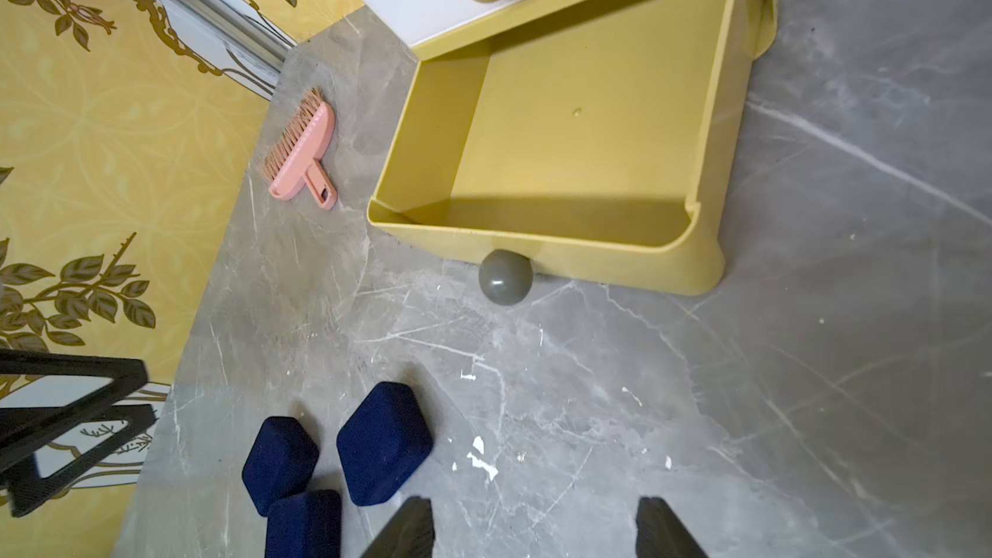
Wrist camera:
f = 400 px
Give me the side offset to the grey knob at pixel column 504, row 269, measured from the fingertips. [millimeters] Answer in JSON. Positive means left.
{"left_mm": 12}
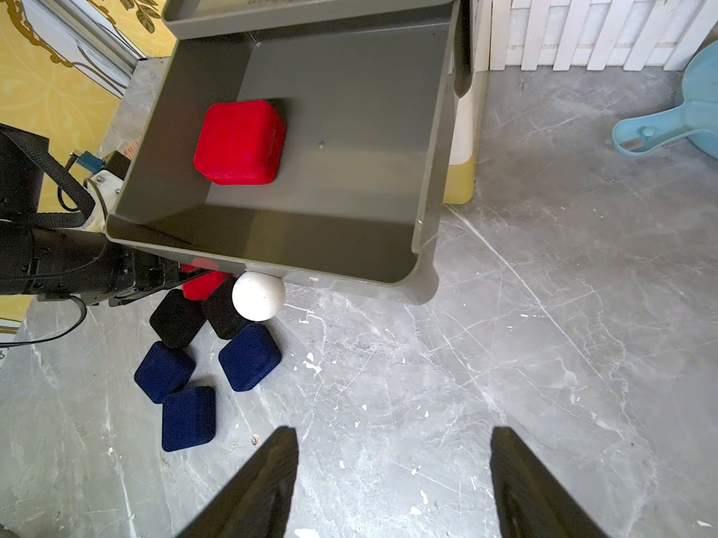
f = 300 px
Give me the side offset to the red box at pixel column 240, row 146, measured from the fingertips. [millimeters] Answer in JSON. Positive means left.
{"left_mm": 107}
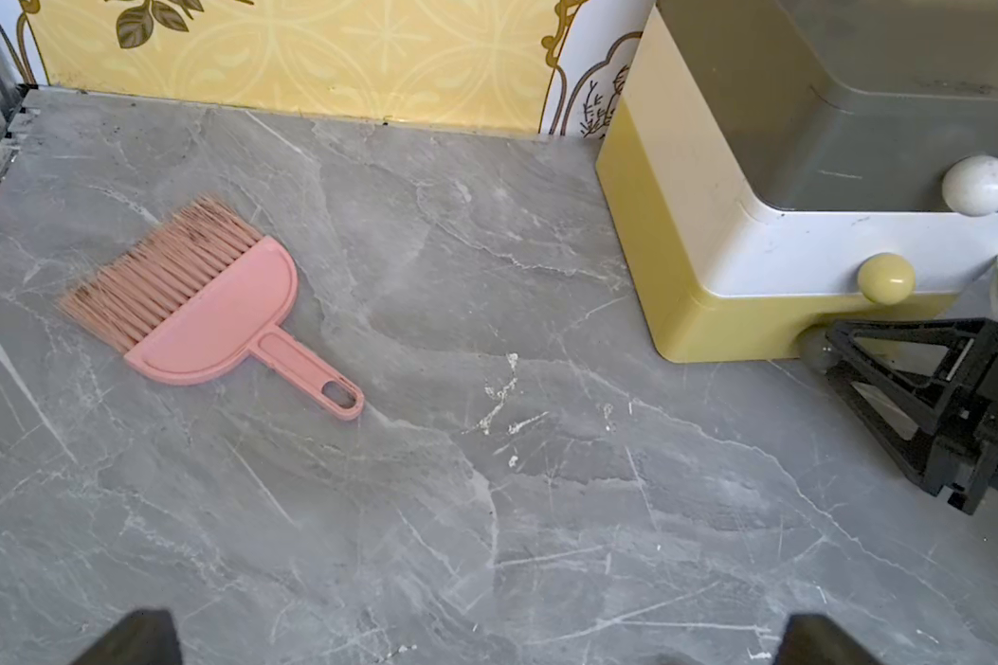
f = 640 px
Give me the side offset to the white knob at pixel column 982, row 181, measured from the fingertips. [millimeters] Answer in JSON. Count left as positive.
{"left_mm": -251}
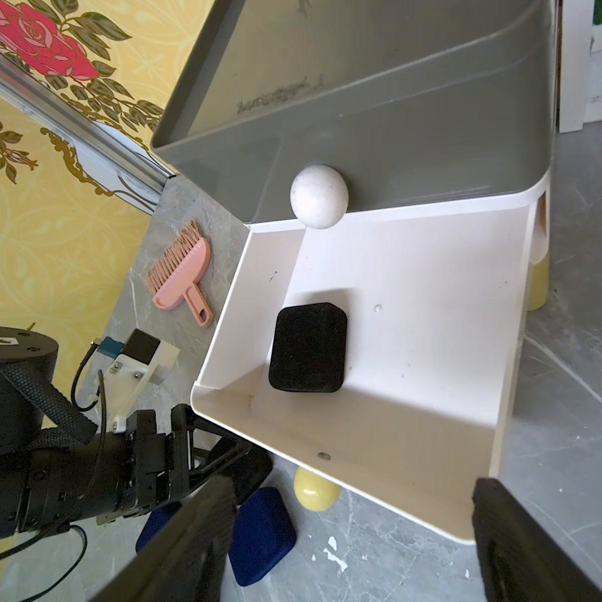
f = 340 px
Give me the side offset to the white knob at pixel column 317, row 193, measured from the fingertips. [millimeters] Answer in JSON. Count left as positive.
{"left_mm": 14}
